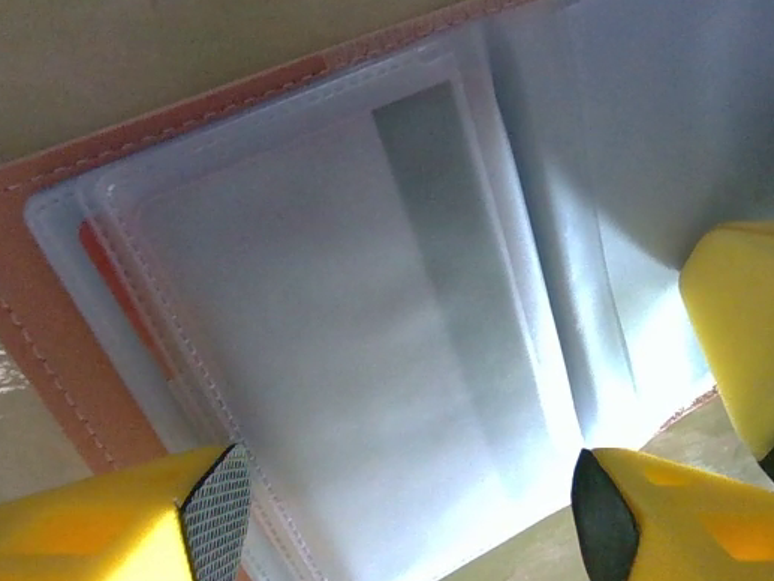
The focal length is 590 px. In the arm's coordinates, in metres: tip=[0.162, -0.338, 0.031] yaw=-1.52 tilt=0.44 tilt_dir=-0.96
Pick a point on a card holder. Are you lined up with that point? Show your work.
Card holder: pixel (378, 316)
Where the gripper would land: (390, 406)
Offset right in the image ≈ -0.002 m
Offset up in the image ≈ 0.018 m
Image right, in the arm's axes = (cos(yaw), sin(yaw)) = (cos(-1.52), sin(-1.52)) = (0.051, -0.999)
Image up, in the arm's axes = (-sin(yaw), cos(yaw)) = (0.999, 0.051)
Move = offset right × image right + offset up × image up = -0.002 × (0.051, -0.999) + 0.018 × (0.999, 0.051) = (0.018, 0.003) m
New position = tip + move = (0.162, -0.338) + (0.018, 0.003) = (0.180, -0.335) m
Distance to move = √(0.018² + 0.003²) = 0.018 m
Lined up (within 0.02 m)? 0.018 < 0.02, so yes
